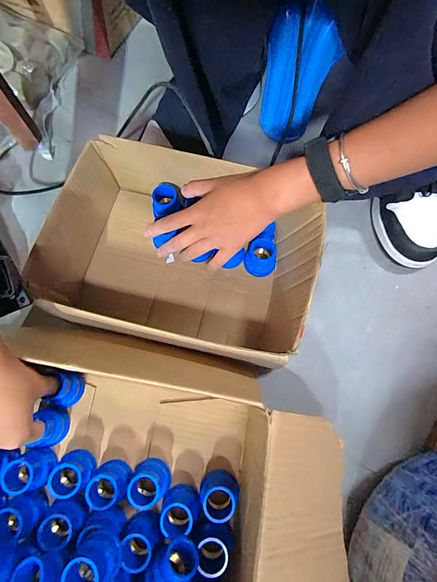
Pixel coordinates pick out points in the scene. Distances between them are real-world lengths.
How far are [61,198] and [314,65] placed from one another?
1.133 feet

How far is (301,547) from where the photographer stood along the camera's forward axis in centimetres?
25.3

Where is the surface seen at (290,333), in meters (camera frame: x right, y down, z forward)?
(0.072, 0.043, 0.320)

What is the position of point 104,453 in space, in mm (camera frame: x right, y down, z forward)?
(-131, 186, 363)

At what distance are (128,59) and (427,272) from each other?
1.920 feet

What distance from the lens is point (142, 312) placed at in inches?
16.05

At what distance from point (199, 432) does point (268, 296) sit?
0.607 feet

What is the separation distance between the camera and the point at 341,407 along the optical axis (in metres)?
0.378

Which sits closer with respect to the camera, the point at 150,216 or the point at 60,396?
the point at 60,396

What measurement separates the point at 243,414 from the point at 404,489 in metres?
0.170

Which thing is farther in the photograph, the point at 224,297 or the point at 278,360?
the point at 224,297

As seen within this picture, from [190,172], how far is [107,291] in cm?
18.6

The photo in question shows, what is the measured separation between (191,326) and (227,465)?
0.163 m

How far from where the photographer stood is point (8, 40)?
49.5 centimetres

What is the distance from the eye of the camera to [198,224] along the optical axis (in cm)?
37.0

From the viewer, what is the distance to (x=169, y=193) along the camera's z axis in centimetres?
41.2

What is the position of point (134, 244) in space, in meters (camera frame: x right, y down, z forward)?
(-0.116, -0.064, 0.440)

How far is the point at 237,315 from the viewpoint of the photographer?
1.333 ft

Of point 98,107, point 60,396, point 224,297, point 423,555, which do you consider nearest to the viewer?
point 423,555

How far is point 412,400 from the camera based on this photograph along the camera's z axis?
0.386m

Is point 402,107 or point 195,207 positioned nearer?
point 402,107

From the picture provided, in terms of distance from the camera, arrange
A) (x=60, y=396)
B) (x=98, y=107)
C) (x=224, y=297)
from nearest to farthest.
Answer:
(x=60, y=396) < (x=224, y=297) < (x=98, y=107)

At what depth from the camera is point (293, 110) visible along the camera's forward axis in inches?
17.77
